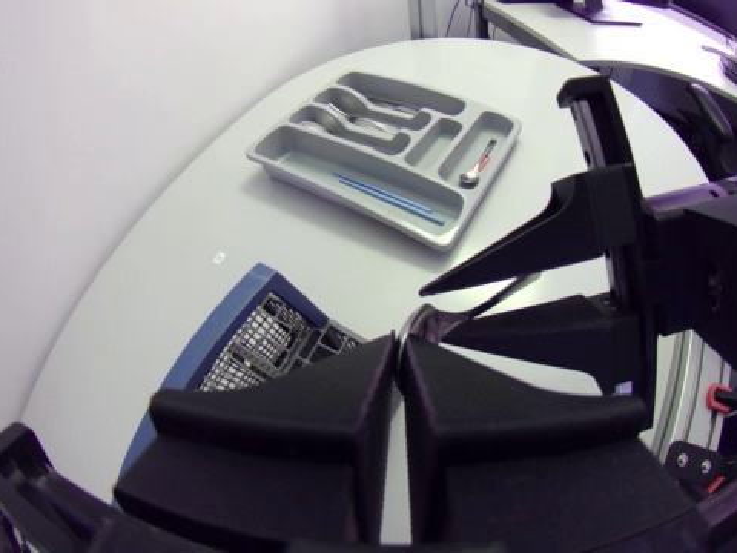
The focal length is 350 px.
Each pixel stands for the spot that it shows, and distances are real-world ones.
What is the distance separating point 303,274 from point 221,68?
19.98 inches

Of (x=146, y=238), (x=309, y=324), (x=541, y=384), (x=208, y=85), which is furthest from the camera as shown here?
(x=208, y=85)

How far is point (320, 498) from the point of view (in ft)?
0.12

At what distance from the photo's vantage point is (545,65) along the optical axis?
626 mm

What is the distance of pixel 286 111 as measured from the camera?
65.6 cm

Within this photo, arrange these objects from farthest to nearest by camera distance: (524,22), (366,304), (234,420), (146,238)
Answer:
(524,22) > (146,238) > (366,304) > (234,420)

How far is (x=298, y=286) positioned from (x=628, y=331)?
1.249 ft

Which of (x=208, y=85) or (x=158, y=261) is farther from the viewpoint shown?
(x=208, y=85)

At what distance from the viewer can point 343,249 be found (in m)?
0.45

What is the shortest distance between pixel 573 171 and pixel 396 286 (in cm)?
33.4

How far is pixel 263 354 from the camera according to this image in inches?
10.34

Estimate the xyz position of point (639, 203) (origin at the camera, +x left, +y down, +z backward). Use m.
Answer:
(-0.097, -0.025, -0.096)

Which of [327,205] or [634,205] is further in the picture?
[327,205]

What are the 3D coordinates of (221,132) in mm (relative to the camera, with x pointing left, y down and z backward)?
(332, -309, -677)

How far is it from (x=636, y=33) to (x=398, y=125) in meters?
1.10

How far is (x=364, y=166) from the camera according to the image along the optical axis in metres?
0.49

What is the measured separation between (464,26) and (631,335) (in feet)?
5.20

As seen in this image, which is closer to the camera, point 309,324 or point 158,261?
point 309,324

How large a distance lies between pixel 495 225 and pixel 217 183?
0.47 metres

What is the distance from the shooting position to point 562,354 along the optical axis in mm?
114

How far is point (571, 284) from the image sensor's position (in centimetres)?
36.7

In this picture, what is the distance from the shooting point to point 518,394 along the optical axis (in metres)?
0.05

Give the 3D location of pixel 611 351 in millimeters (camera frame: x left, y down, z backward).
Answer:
(-89, 30, -104)
